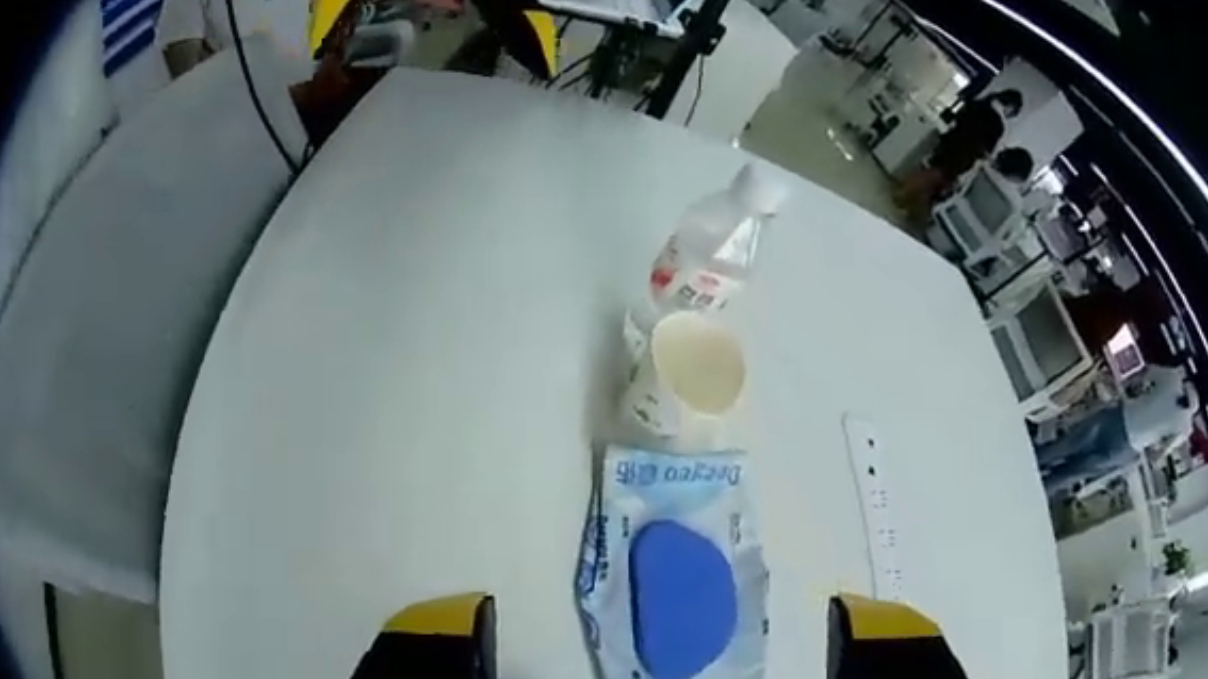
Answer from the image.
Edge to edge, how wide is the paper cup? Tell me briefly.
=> About 6.3 cm across.
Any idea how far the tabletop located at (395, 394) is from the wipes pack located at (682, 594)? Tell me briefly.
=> About 23.3 cm.
